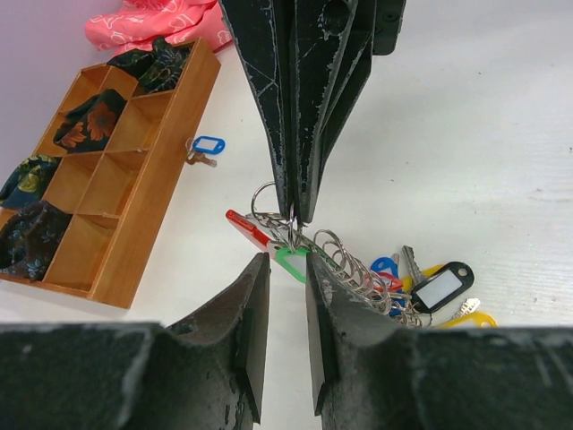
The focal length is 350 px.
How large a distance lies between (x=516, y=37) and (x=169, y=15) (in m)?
0.44

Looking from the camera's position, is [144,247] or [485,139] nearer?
[485,139]

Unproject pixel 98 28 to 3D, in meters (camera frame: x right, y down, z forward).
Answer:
(-0.302, -0.291, 0.540)

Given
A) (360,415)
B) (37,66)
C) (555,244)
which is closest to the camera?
(360,415)

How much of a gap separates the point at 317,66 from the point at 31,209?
0.42 meters

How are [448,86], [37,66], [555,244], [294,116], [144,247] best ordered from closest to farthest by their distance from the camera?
1. [294,116]
2. [555,244]
3. [448,86]
4. [144,247]
5. [37,66]

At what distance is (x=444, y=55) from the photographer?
33.9 cm

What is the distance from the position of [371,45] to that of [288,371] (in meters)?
0.23

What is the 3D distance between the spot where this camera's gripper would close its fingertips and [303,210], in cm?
2.3

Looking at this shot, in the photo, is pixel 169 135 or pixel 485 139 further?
pixel 169 135

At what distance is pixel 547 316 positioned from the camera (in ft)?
0.72

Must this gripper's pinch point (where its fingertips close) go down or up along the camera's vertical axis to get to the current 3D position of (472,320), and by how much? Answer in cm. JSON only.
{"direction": "down", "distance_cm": 5.2}

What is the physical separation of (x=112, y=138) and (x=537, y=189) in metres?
0.45

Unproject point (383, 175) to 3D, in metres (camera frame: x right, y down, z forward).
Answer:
(0.082, -0.035, 0.311)

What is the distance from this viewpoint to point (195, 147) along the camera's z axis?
42.8 centimetres

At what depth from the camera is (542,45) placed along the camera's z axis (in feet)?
0.99

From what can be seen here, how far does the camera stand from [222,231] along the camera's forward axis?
359mm

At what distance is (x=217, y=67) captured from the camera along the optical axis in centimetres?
48.0

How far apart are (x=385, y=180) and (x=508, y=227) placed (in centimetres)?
10.2

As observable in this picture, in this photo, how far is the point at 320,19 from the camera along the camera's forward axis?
9.9 centimetres

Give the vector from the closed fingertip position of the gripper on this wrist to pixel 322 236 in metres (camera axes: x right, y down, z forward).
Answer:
(0.029, 0.001, 0.160)

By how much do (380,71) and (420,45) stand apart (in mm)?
47

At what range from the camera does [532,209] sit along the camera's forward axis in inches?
9.83

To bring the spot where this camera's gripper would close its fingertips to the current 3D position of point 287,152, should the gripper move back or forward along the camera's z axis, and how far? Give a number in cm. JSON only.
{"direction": "back", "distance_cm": 2.0}

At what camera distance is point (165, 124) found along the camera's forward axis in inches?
15.77

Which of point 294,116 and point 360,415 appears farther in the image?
point 294,116

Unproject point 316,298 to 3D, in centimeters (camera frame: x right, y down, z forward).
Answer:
(0.7, 2.3, 9.6)
